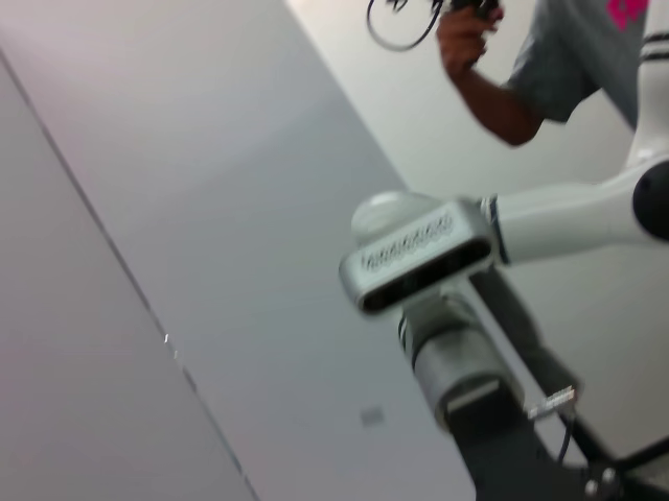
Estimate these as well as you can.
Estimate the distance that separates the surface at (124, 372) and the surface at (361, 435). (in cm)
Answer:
About 32.6 cm, straight-line.
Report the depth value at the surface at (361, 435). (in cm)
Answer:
Somewhere near 86.4 cm.
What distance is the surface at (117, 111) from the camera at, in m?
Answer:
Depth: 0.981 m.
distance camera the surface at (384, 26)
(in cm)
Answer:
Looks like 243.2 cm.
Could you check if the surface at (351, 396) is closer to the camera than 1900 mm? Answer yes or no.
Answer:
yes
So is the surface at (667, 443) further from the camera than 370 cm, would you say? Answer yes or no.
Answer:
no
